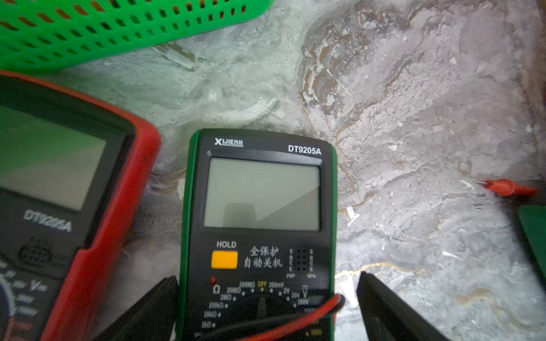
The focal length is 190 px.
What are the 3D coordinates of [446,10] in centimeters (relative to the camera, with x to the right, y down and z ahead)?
(15.6, -13.4, 16.7)

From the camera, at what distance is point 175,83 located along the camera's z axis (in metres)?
0.131

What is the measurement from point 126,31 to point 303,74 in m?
0.112

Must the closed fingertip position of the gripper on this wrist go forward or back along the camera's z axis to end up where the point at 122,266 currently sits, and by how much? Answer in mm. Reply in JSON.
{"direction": "forward", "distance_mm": 22}

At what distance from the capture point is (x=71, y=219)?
3.44 inches

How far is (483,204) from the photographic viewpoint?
0.499ft

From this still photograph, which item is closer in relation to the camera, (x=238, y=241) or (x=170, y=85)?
(x=238, y=241)

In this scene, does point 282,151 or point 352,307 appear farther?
point 352,307

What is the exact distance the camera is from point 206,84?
0.440ft

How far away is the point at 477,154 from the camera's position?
0.513 ft

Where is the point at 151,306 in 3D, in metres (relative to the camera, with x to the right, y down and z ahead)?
(-0.042, 0.045, 0.069)

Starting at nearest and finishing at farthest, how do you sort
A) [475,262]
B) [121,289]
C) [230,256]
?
[230,256] → [121,289] → [475,262]

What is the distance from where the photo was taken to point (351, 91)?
0.148 m

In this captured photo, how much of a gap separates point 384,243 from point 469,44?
18.1 centimetres

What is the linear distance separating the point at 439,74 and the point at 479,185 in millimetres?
91

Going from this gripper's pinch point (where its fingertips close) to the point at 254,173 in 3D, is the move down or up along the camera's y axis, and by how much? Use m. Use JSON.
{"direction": "up", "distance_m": 0.051}

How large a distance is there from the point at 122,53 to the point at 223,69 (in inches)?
2.66

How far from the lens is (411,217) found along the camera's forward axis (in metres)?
0.144

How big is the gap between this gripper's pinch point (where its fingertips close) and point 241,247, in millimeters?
23

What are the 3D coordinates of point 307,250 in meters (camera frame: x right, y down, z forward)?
(0.019, 0.035, 0.094)

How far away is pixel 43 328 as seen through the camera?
81mm

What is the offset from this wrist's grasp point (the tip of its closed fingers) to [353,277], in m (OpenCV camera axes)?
(0.059, 0.017, 0.038)

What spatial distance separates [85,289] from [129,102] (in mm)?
103

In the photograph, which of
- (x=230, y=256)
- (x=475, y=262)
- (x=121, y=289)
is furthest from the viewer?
(x=475, y=262)

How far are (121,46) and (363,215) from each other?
189 mm

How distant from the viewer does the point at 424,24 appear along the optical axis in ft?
0.533
